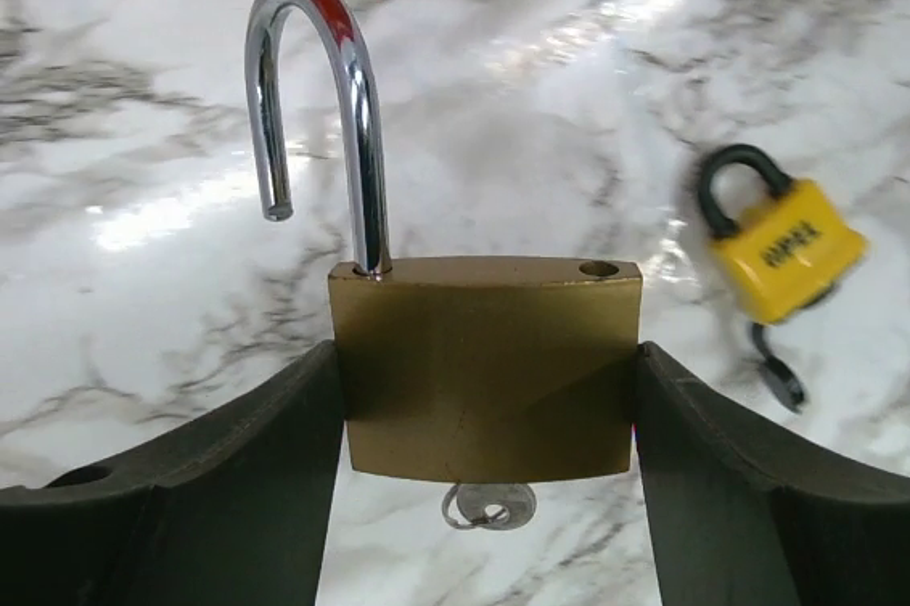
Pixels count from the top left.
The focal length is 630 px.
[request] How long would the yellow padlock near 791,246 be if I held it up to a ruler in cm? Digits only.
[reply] 6.5
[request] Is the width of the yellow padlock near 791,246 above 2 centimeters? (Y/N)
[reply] Y
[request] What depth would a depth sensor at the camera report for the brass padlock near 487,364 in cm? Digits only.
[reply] 13.4
